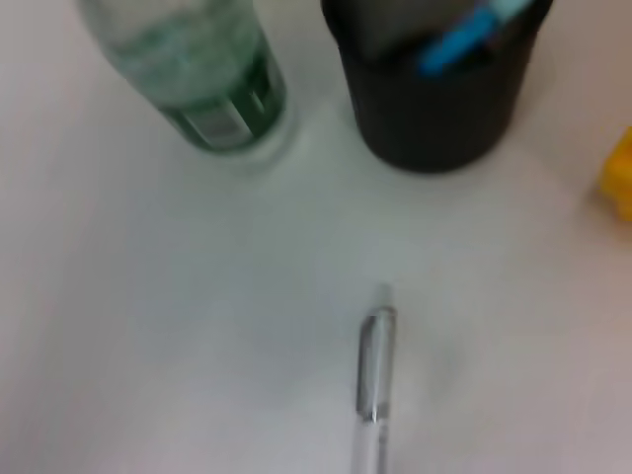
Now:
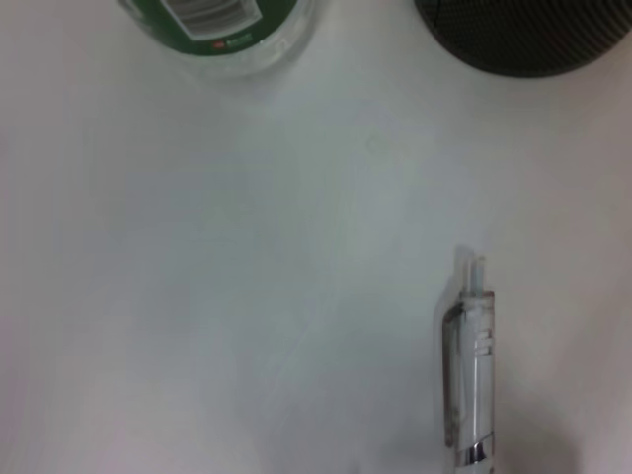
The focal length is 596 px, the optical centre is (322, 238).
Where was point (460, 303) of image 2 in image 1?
[372, 316]
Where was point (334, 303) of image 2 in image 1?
[292, 314]
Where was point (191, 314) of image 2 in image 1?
[199, 318]
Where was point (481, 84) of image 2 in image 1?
[394, 177]
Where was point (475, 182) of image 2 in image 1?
[387, 238]
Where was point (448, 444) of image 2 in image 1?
[359, 409]
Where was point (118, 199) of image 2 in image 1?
[160, 242]
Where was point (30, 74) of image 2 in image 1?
[113, 163]
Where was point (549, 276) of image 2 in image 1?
[431, 300]
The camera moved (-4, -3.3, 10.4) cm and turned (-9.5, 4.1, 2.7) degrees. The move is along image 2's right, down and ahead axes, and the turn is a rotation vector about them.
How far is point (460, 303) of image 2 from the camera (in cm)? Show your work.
Match in image 1: (372, 316)
Lens distortion: small
With the camera's turn undone = (372, 316) rotated by (9.5, -4.1, -2.7) degrees = (330, 215)
Shift in x = 330 - 460 = -130 px
Pixels from centre = 330 - 322 = 8 px
Depth = (focal length * move right - pixels from centre * move ahead) / shift = (596 * (-4) - 8 * 10.4) / (-130) = (-2384 - 83.2) / (-130) = -2467.2 / (-130) = 19.0 cm
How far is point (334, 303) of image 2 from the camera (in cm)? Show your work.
Match in image 1: (292, 314)
Lens distortion: small
With the camera's turn undone = (292, 314) rotated by (9.5, -4.1, -2.7) degrees = (251, 217)
Shift in y = 217 - 303 = -86 px
Pixels from centre = 217 - 238 = -21 px
Depth = (focal length * move down - pixels from centre * move ahead) / shift = (596 * (-3.3) - (-21) * 10.4) / (-86) = (-1966.8 - (-218.4)) / (-86) = -1748.4 / (-86) = 20.3 cm
